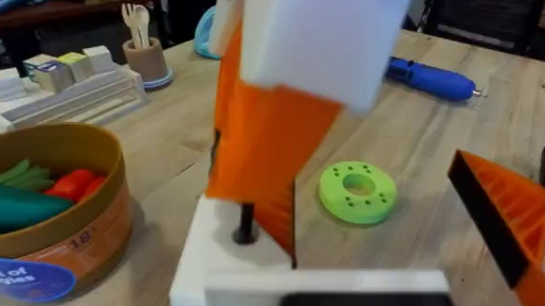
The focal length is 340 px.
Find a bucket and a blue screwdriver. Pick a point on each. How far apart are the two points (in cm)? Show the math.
Bucket: at (74, 231), depth ≈ 25.2 cm
Blue screwdriver: at (429, 76), depth ≈ 60.3 cm
Gap in the image plane ≈ 44.5 cm
Depth gap = 60.3 − 25.2 = 35.1 cm
Straight-line distance = √(gap in the image plane² + depth gap²) = √(44.5² + 35.1²) = 56.7 cm
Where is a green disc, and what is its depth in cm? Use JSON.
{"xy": [357, 193], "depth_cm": 40.3}
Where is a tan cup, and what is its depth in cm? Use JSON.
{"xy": [144, 60], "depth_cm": 55.4}
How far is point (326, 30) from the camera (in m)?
0.087
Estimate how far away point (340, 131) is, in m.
0.514
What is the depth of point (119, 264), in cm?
32.0
